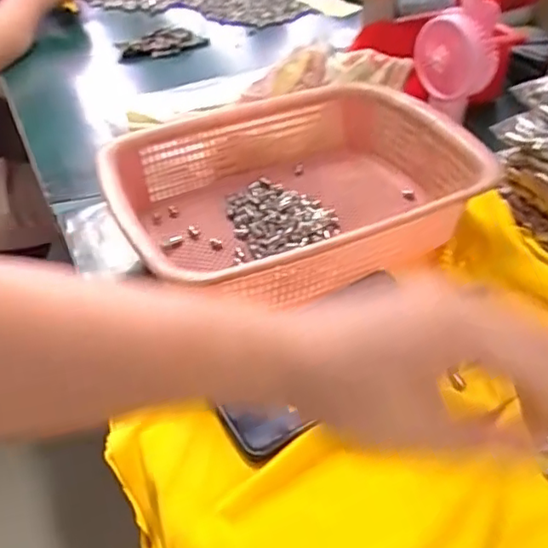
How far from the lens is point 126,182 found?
0.531m

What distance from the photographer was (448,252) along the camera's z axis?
492 millimetres

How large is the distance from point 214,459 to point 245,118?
0.326 meters

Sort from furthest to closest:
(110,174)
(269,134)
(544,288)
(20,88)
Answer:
(20,88) > (269,134) > (110,174) > (544,288)

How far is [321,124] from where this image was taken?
59.6cm

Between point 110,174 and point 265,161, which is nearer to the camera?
point 110,174

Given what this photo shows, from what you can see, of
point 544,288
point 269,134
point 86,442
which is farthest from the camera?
point 86,442

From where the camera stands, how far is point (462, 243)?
488 mm

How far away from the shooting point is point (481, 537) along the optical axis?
32.6cm

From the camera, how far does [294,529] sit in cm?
32.8

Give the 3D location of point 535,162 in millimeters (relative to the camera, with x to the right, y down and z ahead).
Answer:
(214, -91, 486)

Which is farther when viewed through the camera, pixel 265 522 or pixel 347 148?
pixel 347 148

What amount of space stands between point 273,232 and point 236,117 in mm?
124

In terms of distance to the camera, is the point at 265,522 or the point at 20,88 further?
the point at 20,88

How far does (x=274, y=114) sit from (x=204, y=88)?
209 mm

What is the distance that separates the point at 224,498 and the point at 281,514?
3.4cm

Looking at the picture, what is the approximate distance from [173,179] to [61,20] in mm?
608

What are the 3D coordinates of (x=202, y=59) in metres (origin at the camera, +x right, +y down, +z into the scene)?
(-0.111, -0.333, 0.927)

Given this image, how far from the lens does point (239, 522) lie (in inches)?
13.08

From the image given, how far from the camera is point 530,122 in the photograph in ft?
1.584

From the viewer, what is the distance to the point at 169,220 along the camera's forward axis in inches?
21.54

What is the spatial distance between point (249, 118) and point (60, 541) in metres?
0.571

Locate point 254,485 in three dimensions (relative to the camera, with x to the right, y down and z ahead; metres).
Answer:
(-0.012, 0.123, 0.347)
